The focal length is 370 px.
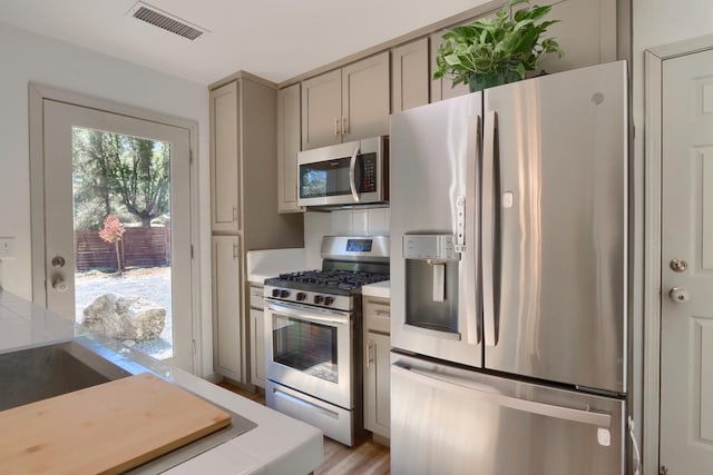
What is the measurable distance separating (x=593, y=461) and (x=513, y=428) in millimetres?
252

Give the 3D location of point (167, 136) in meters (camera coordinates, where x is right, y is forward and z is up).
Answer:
(-1.37, 2.72, 0.74)

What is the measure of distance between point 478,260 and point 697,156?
1.11 metres

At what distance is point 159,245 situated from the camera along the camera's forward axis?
2.70 m

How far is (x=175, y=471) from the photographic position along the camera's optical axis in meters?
0.47

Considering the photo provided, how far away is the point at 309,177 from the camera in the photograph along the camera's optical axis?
259cm

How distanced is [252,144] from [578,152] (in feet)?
7.18

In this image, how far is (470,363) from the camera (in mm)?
1472

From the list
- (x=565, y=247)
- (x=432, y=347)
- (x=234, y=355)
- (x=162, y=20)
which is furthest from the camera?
(x=234, y=355)

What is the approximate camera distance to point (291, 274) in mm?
2631

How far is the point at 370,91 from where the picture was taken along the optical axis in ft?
7.79

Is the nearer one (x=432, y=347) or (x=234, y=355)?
(x=432, y=347)

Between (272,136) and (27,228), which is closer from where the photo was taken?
(27,228)

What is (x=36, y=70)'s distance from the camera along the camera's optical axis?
2.15 meters

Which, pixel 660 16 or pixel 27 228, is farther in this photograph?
pixel 27 228

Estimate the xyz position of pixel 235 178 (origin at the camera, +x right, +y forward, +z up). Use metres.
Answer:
(-0.90, 2.78, 0.44)

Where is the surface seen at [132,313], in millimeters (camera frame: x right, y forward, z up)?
(-1553, 2586, -524)

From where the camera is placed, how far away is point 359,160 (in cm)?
229

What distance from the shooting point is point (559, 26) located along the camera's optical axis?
1710mm

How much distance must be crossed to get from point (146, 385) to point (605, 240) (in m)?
1.34

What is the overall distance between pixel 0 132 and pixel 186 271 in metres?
1.33

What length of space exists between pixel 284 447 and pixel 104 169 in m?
2.57

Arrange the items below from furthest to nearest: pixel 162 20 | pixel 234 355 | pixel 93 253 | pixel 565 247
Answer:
1. pixel 234 355
2. pixel 93 253
3. pixel 162 20
4. pixel 565 247
